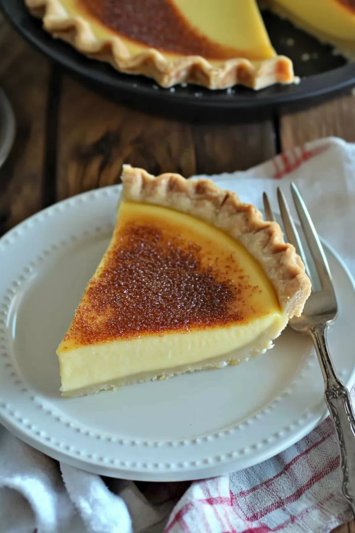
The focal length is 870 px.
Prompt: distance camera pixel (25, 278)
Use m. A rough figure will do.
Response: Pixel (25, 278) sits about 0.40 metres away.

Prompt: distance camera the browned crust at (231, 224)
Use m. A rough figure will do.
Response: The browned crust at (231, 224) sits about 0.40 metres away.

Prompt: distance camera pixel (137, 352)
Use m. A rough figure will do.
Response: Pixel (137, 352) sits about 0.37 metres away.

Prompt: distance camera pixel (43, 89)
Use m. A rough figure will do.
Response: Pixel (43, 89) sits about 0.52 metres away.

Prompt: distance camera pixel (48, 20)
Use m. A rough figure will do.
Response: Pixel (48, 20) sits about 0.45 metres away.

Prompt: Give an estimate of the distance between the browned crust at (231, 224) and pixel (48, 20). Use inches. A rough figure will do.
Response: I get 6 inches.

